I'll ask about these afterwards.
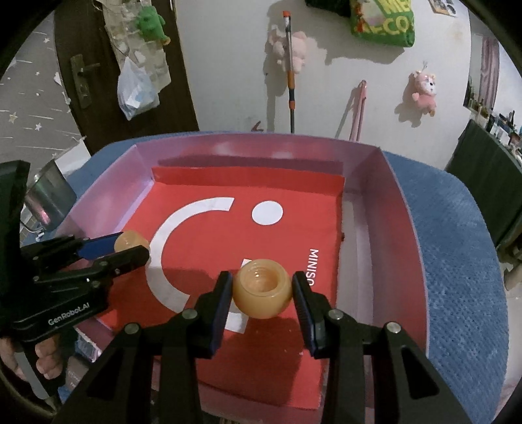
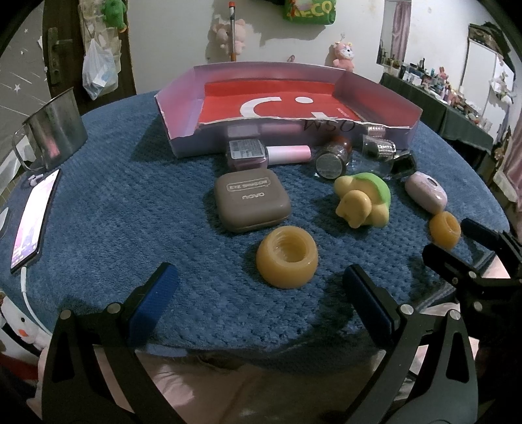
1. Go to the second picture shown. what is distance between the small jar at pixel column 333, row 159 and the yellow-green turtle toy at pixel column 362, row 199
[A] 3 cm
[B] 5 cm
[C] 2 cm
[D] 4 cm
B
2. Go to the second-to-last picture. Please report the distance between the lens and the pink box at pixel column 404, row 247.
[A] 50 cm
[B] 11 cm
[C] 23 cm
B
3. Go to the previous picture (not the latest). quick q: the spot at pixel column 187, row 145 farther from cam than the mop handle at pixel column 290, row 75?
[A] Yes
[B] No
B
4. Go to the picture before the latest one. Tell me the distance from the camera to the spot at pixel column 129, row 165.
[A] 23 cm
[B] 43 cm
A
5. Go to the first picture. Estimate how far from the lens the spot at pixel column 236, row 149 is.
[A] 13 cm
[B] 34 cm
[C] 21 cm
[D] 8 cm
C
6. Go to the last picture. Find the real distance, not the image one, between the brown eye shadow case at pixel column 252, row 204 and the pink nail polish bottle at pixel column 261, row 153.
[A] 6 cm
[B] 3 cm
A
